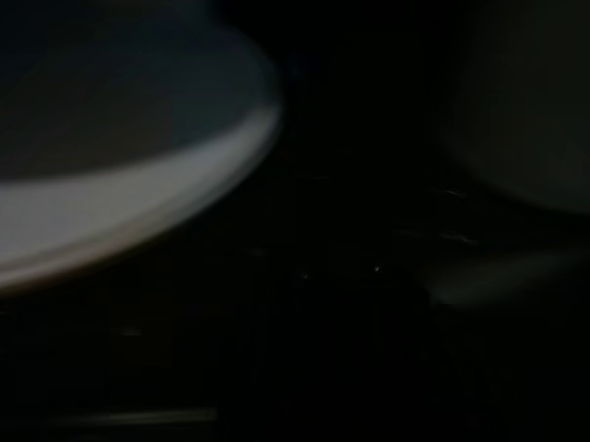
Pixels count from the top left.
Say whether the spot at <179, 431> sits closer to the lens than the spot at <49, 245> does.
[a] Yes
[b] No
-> [a] Yes
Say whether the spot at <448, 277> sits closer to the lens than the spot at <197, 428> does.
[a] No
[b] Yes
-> [a] No
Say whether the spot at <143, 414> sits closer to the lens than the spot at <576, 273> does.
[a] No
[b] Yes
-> [b] Yes
